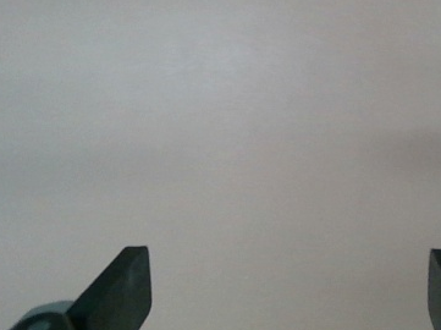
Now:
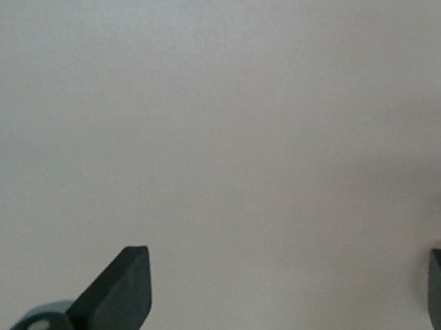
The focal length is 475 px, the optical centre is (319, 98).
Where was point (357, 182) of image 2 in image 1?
out of view
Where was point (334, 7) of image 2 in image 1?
[279, 127]
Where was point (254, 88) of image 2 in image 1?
[196, 230]
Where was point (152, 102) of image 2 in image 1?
[81, 253]
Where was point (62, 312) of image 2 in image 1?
on the gripper
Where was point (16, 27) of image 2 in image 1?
out of view
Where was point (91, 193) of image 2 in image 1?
out of view
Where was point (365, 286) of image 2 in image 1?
out of view
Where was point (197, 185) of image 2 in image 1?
out of view
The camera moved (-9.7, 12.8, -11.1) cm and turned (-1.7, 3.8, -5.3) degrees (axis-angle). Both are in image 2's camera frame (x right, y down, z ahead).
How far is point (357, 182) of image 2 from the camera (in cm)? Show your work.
Same point in image 1: out of view, so can't triangulate
Depth ≈ 63.4 cm
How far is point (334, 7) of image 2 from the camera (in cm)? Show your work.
Same point in image 1: (279, 127)
Lens distortion: small
Without the rotation = (279, 127) rotated by (1.7, -3.8, 5.3) degrees = (245, 108)
Parallax in y = 108 - 7 = 101 px
Pixels from centre = 108 - 98 = 10 px
Depth = (focal length × move down - pixels from centre × move ahead) / parallax = (475 × 12.8 - 10 × (-11.1)) / 101 = (6080 - (-111)) / 101 = 6191 / 101 = 61.3 cm
